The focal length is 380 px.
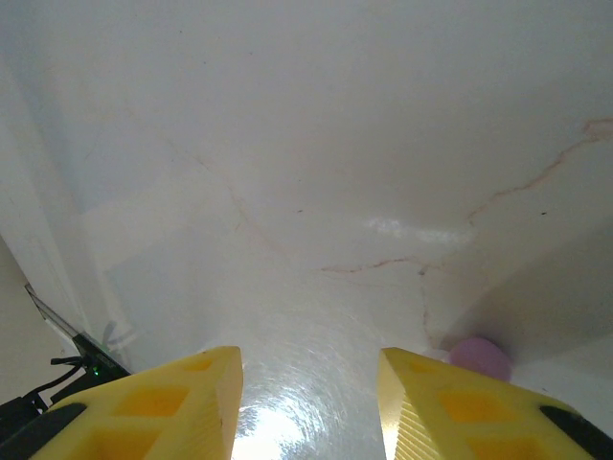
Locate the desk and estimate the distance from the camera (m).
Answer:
(287, 191), 0.120 m

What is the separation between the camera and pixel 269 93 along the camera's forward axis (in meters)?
0.106

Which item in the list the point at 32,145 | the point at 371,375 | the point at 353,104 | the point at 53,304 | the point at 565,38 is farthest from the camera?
the point at 53,304

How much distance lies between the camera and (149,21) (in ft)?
0.409

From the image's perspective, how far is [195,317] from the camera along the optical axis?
0.712 ft

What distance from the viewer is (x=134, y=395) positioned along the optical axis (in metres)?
0.069

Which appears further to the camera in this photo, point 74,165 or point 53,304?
point 53,304

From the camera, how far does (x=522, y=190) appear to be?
75 mm

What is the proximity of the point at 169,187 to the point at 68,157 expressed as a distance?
0.361 feet

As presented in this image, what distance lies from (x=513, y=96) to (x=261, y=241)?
9.5 centimetres

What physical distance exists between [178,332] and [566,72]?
0.242 metres

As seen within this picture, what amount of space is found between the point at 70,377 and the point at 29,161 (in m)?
0.298

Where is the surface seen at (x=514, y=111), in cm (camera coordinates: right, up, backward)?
(4.0, 2.2, -7.0)

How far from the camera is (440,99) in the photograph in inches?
3.06

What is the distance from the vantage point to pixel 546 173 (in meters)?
0.072

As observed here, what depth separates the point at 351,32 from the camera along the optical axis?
3.27 inches

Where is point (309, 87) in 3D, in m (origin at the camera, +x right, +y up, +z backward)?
(0.001, 0.037, -0.097)
